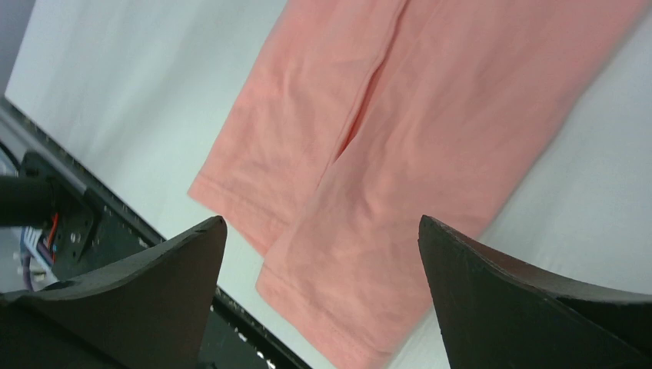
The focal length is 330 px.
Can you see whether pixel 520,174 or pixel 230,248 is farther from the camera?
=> Pixel 230,248
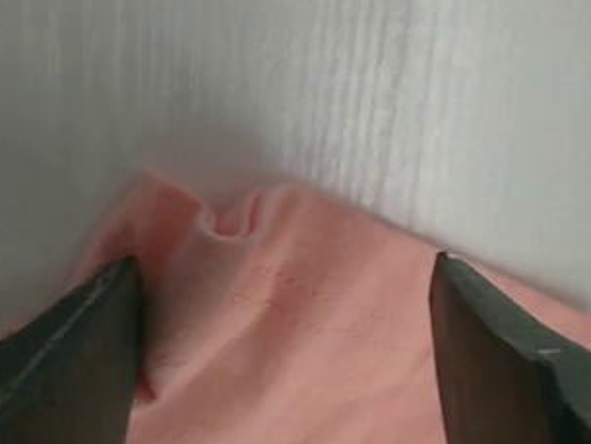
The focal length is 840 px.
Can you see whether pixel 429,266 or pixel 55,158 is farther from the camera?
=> Pixel 429,266
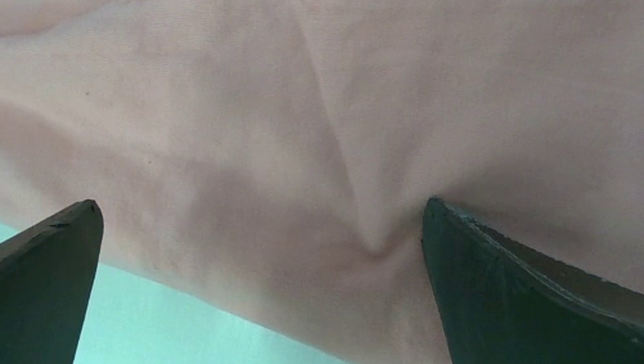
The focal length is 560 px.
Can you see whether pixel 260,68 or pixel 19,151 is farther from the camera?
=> Pixel 19,151
